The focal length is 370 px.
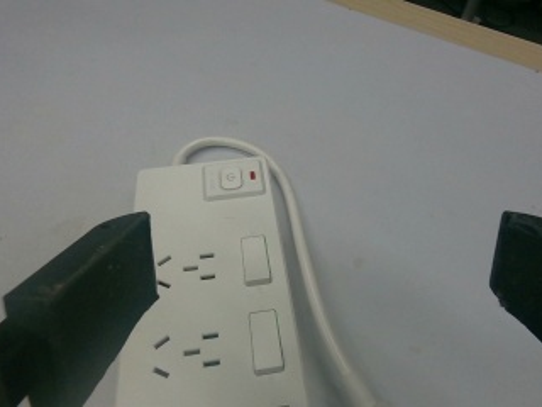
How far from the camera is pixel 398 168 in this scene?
10.72 inches

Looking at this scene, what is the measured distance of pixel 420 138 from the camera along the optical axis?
0.29m

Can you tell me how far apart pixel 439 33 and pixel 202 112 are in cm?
28.1

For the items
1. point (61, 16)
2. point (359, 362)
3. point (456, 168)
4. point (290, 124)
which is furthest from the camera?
point (61, 16)

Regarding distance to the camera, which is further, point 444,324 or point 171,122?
point 171,122

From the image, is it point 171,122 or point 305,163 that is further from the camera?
point 171,122

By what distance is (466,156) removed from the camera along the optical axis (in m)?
0.28

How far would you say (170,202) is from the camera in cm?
22.8

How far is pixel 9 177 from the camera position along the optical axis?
0.894 ft

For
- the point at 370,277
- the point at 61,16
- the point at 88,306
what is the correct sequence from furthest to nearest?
the point at 61,16, the point at 370,277, the point at 88,306

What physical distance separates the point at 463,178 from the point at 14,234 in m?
0.31

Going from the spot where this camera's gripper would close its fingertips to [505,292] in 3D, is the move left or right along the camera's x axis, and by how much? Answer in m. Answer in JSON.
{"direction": "right", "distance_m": 0.043}

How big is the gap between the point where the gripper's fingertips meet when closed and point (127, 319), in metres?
0.06

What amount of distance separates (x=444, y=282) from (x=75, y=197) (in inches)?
9.89

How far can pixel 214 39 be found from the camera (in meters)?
0.37

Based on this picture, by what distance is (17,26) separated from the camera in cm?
39.0

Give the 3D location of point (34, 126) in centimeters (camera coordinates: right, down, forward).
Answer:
(-19.0, -6.2, 30.3)

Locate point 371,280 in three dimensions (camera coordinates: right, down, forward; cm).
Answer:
(6.2, 4.7, 22.1)

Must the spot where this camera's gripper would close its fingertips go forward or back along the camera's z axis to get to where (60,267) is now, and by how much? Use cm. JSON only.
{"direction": "back", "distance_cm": 4.3}

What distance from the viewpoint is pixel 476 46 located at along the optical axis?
37.7 centimetres

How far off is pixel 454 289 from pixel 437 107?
0.17 metres

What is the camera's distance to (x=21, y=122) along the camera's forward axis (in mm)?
306

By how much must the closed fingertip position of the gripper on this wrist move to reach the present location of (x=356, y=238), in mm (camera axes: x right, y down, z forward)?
(42, 14, 127)

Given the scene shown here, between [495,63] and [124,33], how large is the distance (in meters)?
0.37

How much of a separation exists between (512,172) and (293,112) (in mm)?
176

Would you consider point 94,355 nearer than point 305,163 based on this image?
Yes

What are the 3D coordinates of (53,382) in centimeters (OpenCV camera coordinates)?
(-3.6, 3.0, 6.2)
